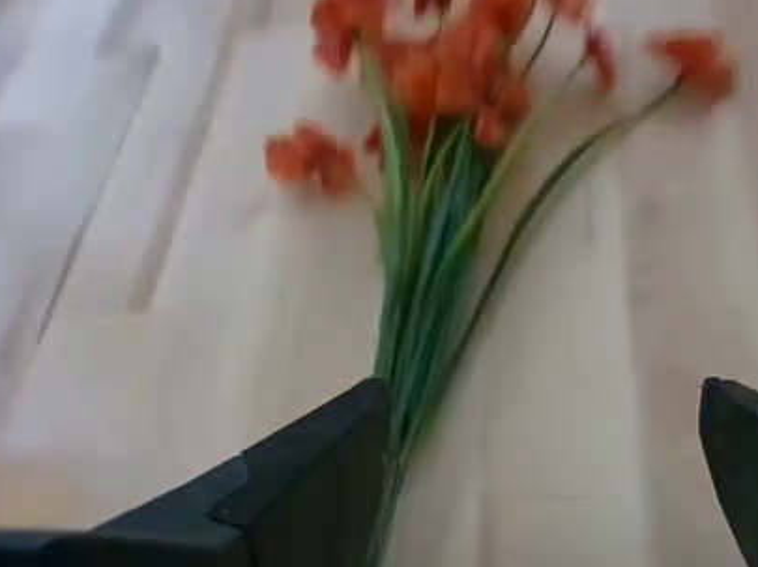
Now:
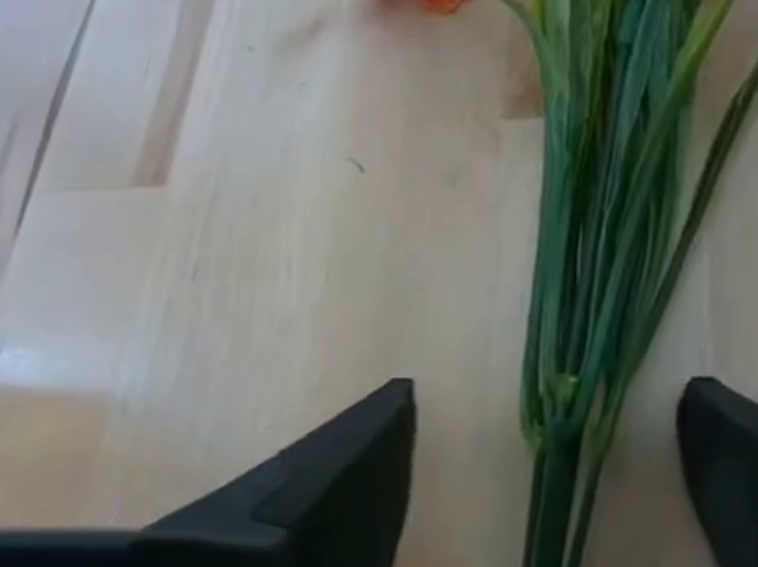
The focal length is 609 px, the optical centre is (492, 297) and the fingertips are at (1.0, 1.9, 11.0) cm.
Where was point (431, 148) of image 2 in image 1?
[328, 285]
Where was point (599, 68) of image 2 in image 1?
[417, 242]
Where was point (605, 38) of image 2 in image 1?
[422, 222]
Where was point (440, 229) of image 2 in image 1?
[330, 335]
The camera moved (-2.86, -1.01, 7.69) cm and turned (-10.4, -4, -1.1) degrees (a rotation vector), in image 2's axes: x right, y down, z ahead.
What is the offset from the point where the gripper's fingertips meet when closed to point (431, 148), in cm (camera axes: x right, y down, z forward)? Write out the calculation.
Same point in image 1: (328, 285)
Lens distortion: small
With the camera's turn undone = (328, 285) rotated by (10.4, 4, 1.1) degrees = (371, 171)
Parallax in x = 371 - 431 = -60 px
Pixels from centre = 371 - 492 = -121 px
Depth = (focal length * move right - pixels from centre * move ahead) / parallax = (609 * (-2.86) - (-121) * 7.69) / (-60) = (-1741.74 - (-930.49)) / (-60) = -811.25 / (-60) = 13.5 cm
Right of the camera = (x - centre x) * depth / focal length = (431 - 492) * 13.5 / 609 = -1.4 cm
Down from the camera = (y - centre y) * depth / focal length = (148 - 297) * 13.5 / 609 = -3.3 cm
From the fingertips = (right, down, depth) - fingertips = (-1.4, -3.3, 13.5) - (1.0, 1.9, 11.0) = (-2.4, -5.2, 2.5) cm
If I closed now, would that point be between the fingertips? no
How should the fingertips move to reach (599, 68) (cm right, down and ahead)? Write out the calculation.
Same point in image 1: (417, 242)
Lens distortion: small
With the camera's turn undone = (417, 242) rotated by (10.4, 4, 1.1) degrees = (460, 127)
Parallax in x = 460 - 599 = -139 px
Pixels from centre = 460 - 492 = -32 px
Depth = (focal length * move right - pixels from centre * move ahead) / parallax = (609 * (-2.86) - (-32) * 7.69) / (-139) = (-1741.74 - (-246.08)) / (-139) = -1495.66 / (-139) = 10.8 cm
Right of the camera = (x - centre x) * depth / focal length = (599 - 492) * 10.8 / 609 = 1.9 cm
Down from the camera = (y - centre y) * depth / focal length = (68 - 297) * 10.8 / 609 = -4.1 cm
From the fingertips = (right, down, depth) - fingertips = (1.9, -4.1, 10.8) - (1.0, 1.9, 11.0) = (0.9, -6.0, -0.2) cm
If I closed now, would that point be between the fingertips? no
